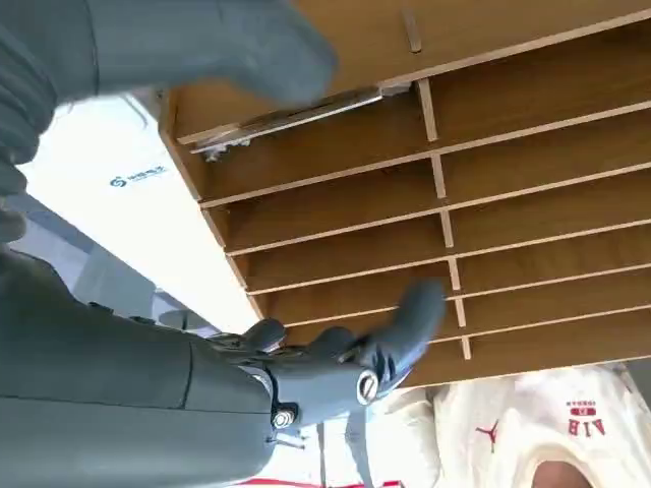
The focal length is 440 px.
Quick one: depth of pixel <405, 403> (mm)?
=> 930 millimetres
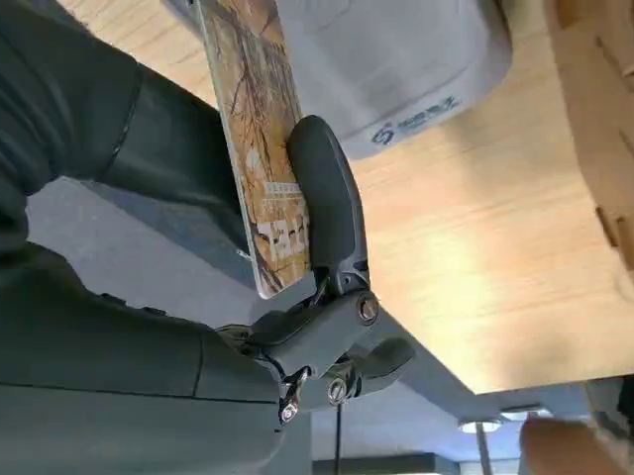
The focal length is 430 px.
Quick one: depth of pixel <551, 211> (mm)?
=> 246 millimetres
